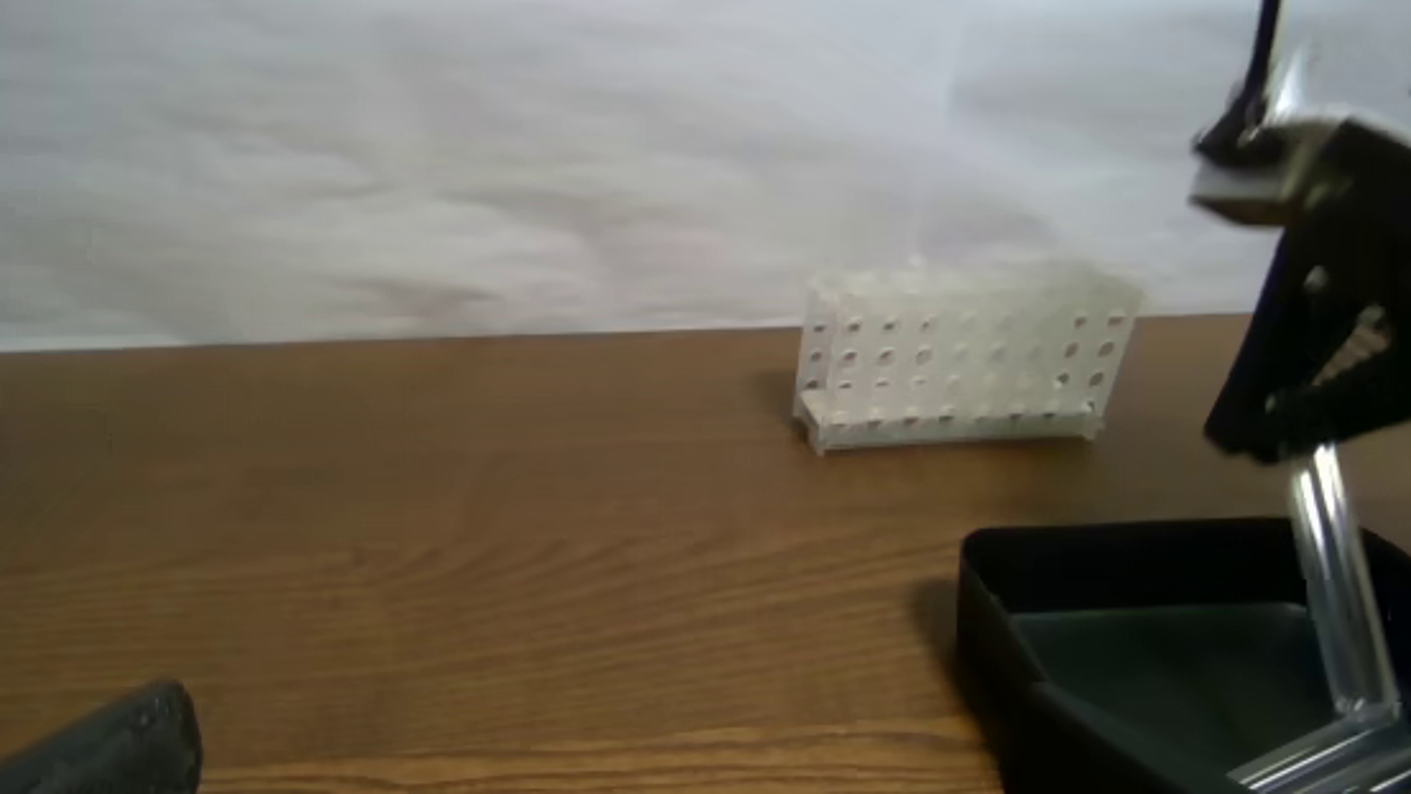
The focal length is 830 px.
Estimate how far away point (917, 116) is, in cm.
57.7
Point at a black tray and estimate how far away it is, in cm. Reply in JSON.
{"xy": [1123, 670], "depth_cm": 33.3}
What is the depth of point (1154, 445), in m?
0.49
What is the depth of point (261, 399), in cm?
54.7
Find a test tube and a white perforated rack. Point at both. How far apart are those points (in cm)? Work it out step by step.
Test tube: pixel (1335, 580), depth: about 26.9 cm
White perforated rack: pixel (968, 358), depth: about 46.5 cm
Gap in the image plane: about 9.6 cm
Depth gap = 46.5 - 26.9 = 19.6 cm
Straight-line distance = sqrt(gap in the image plane^2 + depth gap^2) = sqrt(9.6^2 + 19.6^2) = 21.8 cm
